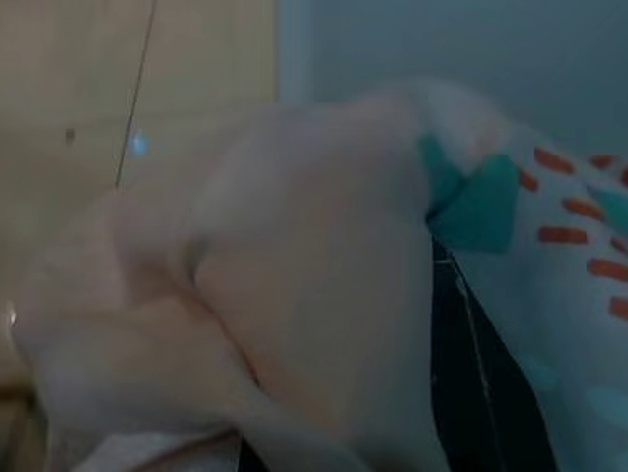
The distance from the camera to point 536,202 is 11cm.
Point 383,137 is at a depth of 10cm.
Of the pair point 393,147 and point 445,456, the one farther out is point 393,147.
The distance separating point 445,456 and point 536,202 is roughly 6cm.
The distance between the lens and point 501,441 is 6cm.
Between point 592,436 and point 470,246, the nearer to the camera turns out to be point 592,436.
